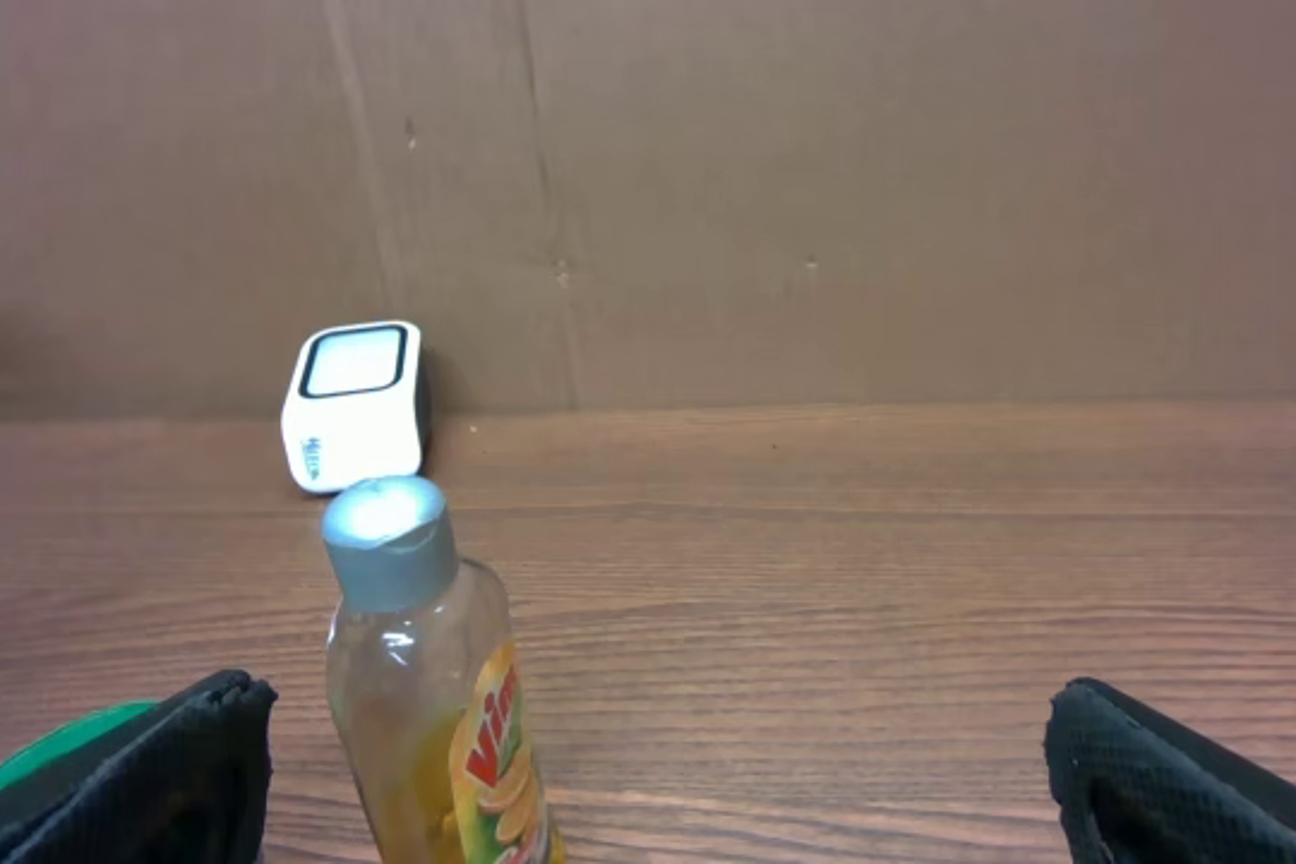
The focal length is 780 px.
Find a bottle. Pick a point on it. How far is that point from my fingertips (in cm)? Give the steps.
Where the fingertips would meet: pixel (675, 714), depth ≈ 9.5 cm
Bottle: pixel (426, 694), depth ≈ 20.2 cm
Forward = object depth - fingertip depth = 20.2 - 9.5 = 10.7 cm
Right of the fingertips ≈ -6.5 cm
Down from the fingertips ≈ 3.5 cm
Total distance = √(forward² + right² + down²) = √(10.7² + (-6.5)² + 3.5²) = 13.0 cm
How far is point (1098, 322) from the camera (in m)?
0.579
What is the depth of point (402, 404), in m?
0.539
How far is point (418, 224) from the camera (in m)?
0.611
